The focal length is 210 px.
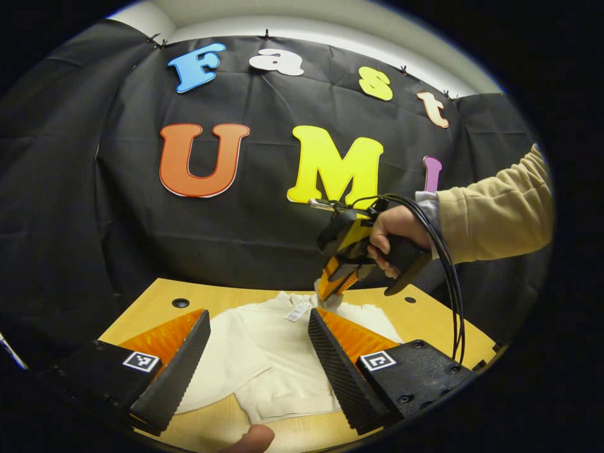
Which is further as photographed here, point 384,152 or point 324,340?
point 384,152

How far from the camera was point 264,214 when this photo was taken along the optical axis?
626 mm

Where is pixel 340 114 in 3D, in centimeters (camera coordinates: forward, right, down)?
(63.5, 16.7, -46.9)

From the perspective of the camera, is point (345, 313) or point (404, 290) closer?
point (345, 313)

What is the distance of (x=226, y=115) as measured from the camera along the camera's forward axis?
21.94 inches

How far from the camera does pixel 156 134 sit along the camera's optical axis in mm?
497

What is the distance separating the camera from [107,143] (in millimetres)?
403

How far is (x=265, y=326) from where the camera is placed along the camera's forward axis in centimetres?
44.5

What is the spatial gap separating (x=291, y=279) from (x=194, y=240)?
0.362 m

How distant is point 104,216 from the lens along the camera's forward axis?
17.89 inches

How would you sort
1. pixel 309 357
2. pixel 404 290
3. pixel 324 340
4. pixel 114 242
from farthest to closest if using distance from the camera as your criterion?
pixel 404 290 > pixel 114 242 > pixel 309 357 > pixel 324 340

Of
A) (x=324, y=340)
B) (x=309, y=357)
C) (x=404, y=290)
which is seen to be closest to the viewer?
(x=324, y=340)

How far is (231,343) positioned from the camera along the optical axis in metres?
0.340

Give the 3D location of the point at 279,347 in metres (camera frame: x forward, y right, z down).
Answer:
(0.366, -0.036, 0.300)

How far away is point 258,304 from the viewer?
0.551 m

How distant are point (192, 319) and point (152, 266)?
66.2 centimetres

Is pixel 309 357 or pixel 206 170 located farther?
pixel 206 170

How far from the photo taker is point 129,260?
0.535 metres

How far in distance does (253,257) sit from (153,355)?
1.920 feet

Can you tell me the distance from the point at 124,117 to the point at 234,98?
0.433m

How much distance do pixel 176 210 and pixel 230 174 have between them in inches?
8.76

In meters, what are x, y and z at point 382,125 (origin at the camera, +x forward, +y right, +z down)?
(0.682, 0.353, -0.459)

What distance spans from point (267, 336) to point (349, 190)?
555 mm
